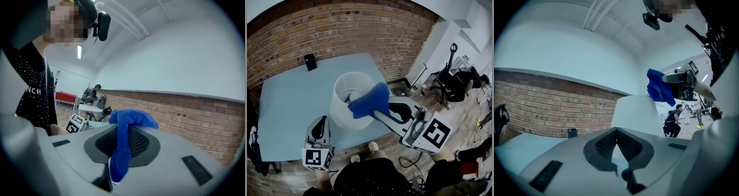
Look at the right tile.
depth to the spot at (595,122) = 729 mm.
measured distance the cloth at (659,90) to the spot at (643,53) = 2313 mm.
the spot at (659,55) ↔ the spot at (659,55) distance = 12 mm.
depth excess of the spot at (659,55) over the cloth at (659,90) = 1091 mm.
